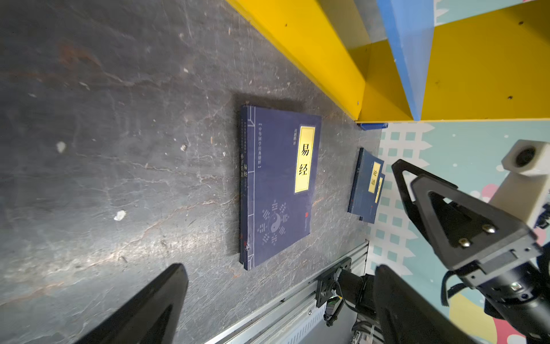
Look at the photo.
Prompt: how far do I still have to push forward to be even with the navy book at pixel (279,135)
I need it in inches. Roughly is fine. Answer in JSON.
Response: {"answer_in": 7}

